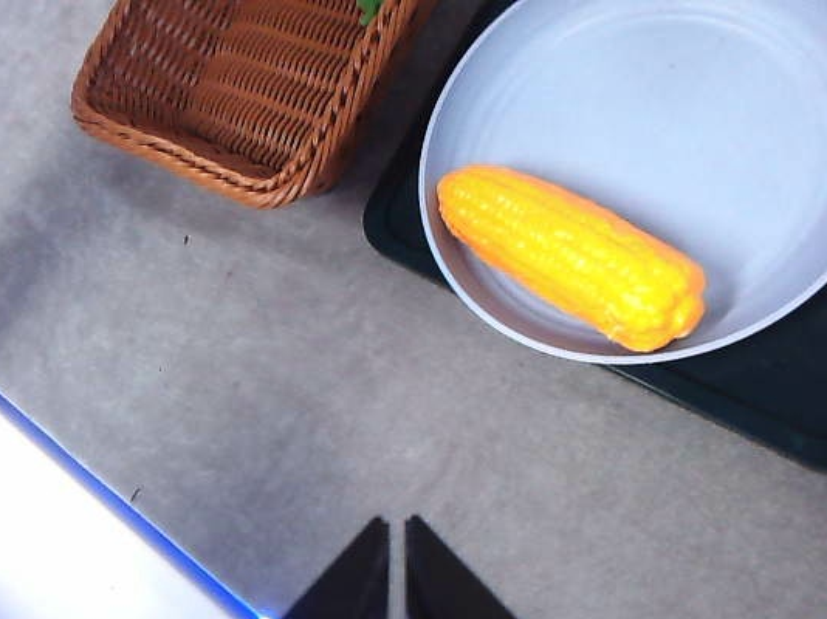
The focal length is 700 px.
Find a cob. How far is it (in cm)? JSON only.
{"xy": [567, 256], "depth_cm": 29.1}
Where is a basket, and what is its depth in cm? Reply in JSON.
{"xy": [250, 85], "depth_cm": 44.1}
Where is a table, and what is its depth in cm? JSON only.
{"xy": [197, 356], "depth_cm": 41.5}
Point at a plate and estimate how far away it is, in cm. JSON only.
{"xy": [753, 93], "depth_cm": 31.7}
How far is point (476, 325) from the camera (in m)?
0.35
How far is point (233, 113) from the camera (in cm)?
44.1
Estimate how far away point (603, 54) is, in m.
0.35
